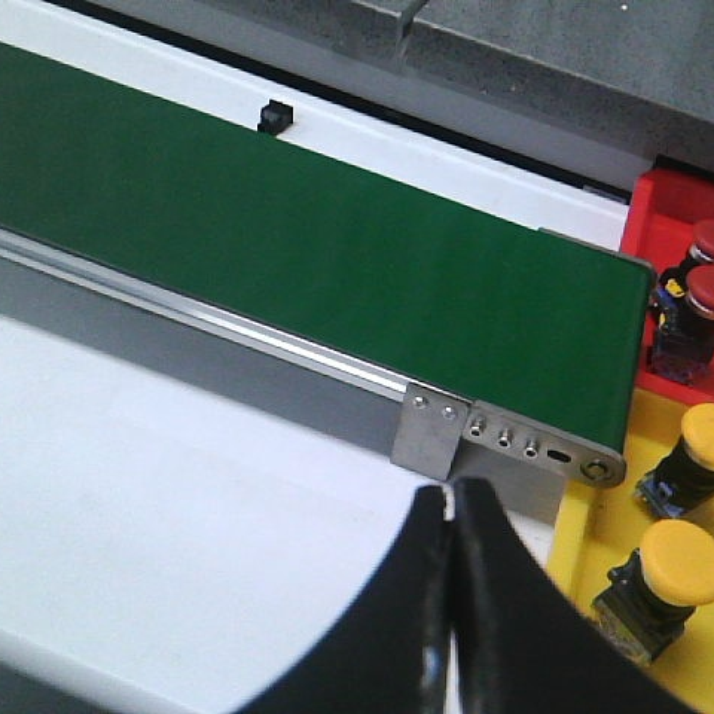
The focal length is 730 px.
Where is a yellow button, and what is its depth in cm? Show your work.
Pixel: (684, 568)
Edge pixels: (678, 521), (689, 606)
Size in pixels = √((689 − 678)² + (606 − 521)²) = 86 px
Real size ≈ 3.5 cm
Distance from the camera = focal length × real size ÷ size in pixels = 730 × 3.5 ÷ 86 = 29.7 cm
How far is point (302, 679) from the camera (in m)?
0.07
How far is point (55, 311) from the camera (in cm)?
43.7
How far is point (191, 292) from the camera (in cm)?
36.8
